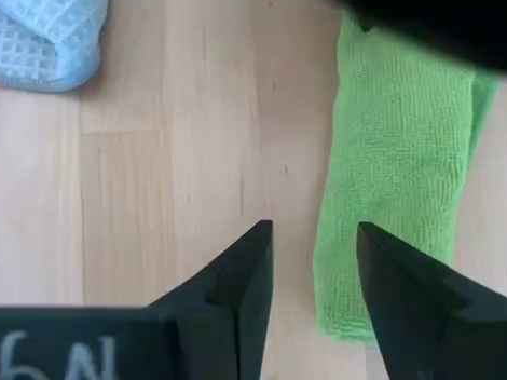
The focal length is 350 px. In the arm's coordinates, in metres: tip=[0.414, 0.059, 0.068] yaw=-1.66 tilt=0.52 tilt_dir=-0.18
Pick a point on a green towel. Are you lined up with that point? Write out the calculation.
Green towel: pixel (414, 98)
Where the gripper would land: (291, 245)
Error right in the picture ≈ 0.060 m
Error up in the picture ≈ 0.073 m
Picture right, in the arm's axes = (cos(yaw), sin(yaw)) = (cos(-1.66), sin(-1.66)) = (-0.089, -0.996)
Picture up, in the arm's axes = (-sin(yaw), cos(yaw)) = (0.996, -0.089)
Move = error right * picture right + error up * picture up = 0.060 * (-0.089, -0.996) + 0.073 * (0.996, -0.089) = (0.067, -0.066) m
Target = tip + move = (0.414, 0.059) + (0.067, -0.066) = (0.481, -0.007) m
Distance to move = sqrt(0.067^2 + (-0.066)^2) = 0.094 m
Lined up (within 0.02 m)? 0.094 >= 0.02, so no
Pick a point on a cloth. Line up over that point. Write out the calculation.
Cloth: pixel (24, 46)
Where the gripper would land: (291, 245)
Error right in the picture ≈ -0.134 m
Error up in the picture ≈ 0.096 m
Picture right, in the arm's axes = (cos(yaw), sin(yaw)) = (cos(-1.66), sin(-1.66)) = (-0.089, -0.996)
Picture up, in the arm's axes = (-sin(yaw), cos(yaw)) = (0.996, -0.089)
Move = error right * picture right + error up * picture up = -0.134 * (-0.089, -0.996) + 0.096 * (0.996, -0.089) = (0.108, 0.125) m
Target = tip + move = (0.414, 0.059) + (0.108, 0.125) = (0.522, 0.184) m
Distance to move = sqrt(0.108^2 + 0.125^2) = 0.165 m
Lined up to begin with (within 0.02 m)? 0.165 >= 0.02, so no
